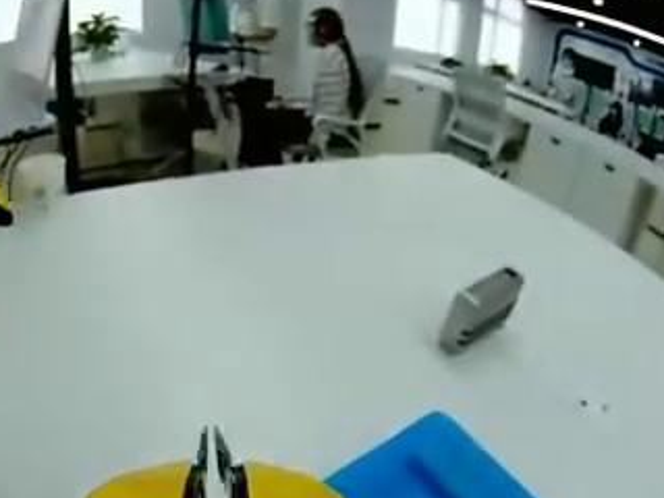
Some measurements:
What is the depth value of the spot at column 142, row 208? Answer: It's about 610 mm away.
Quick one: depth of the spot at column 407, row 418? Answer: I'd say 363 mm.
Depth estimate for the spot at column 239, row 77, please. Answer: The spot at column 239, row 77 sits about 2082 mm away.
In three-dimensional space, how far apart are the spot at column 169, row 5 and the spot at column 48, row 38? Answer: About 3778 mm.
The spot at column 169, row 5 and the spot at column 241, row 233: which is further from the camera? Answer: The spot at column 169, row 5, by depth.
Where along the depth axis is the spot at column 492, row 121, counting from the camera? Answer: About 2640 mm.
Estimate the real-world distance between the spot at column 239, row 77 and the spot at column 241, row 233. Answer: I'd say 1747 mm.
